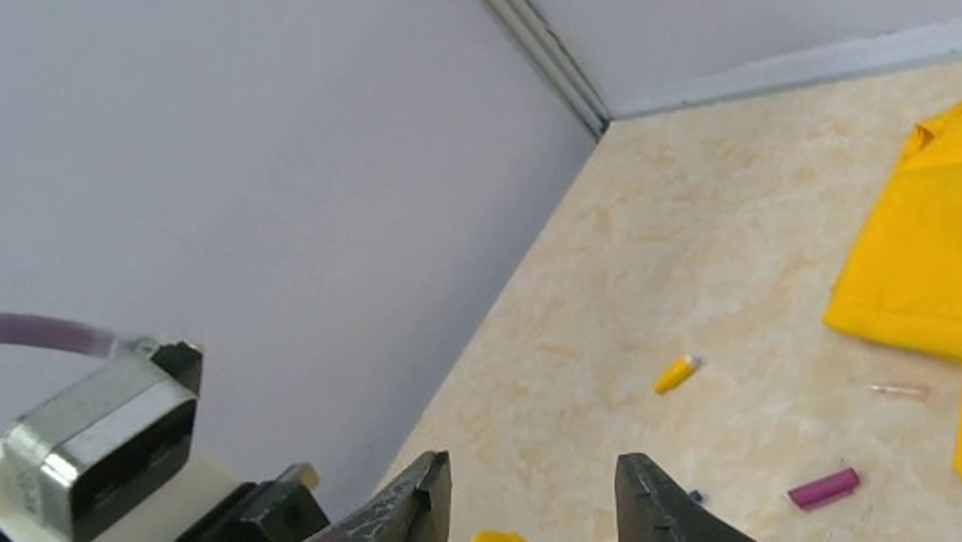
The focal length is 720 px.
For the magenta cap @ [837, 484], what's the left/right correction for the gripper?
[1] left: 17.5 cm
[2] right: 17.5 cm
[2] right: 17.5 cm

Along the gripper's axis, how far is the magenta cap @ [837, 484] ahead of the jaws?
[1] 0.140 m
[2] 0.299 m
[1] 0.140 m

